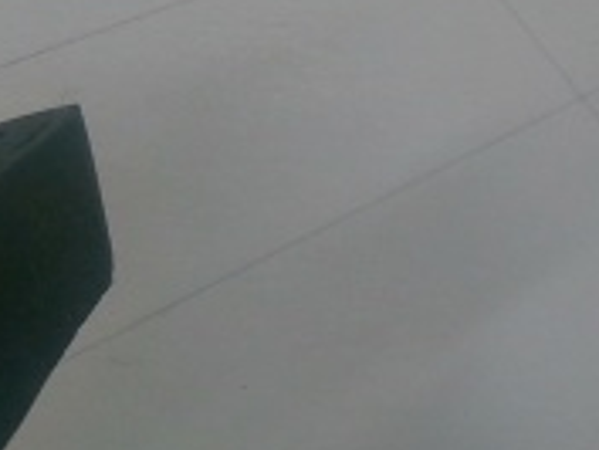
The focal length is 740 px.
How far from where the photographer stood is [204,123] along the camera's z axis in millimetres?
226

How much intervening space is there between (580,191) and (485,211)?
3.2 cm

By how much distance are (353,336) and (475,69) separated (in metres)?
0.098

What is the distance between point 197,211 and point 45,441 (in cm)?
6.9

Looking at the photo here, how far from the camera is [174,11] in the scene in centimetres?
24.4

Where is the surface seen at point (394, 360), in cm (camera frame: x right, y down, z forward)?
(2.6, 3.6, 19.5)

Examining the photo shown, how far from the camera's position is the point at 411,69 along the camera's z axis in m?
0.234

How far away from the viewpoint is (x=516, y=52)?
237 mm

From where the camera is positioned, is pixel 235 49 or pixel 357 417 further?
pixel 235 49

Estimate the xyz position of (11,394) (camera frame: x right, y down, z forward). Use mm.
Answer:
(-28, 17, 78)

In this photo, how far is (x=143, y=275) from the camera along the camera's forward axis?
20.6 cm

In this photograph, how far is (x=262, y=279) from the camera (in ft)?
0.672

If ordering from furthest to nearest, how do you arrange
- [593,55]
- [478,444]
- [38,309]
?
[593,55] → [478,444] → [38,309]

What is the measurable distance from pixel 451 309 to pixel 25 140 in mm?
143

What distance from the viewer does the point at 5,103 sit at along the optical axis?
0.229 meters

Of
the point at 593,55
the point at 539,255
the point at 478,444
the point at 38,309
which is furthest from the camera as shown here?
the point at 593,55

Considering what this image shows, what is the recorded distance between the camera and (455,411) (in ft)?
0.619

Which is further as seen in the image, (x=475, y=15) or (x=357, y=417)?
(x=475, y=15)

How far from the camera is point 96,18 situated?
24.2 centimetres

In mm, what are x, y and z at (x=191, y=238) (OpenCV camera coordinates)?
(-29, 4, 210)

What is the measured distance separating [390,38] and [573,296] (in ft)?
0.335

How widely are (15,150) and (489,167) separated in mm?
165

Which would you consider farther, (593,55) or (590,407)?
(593,55)
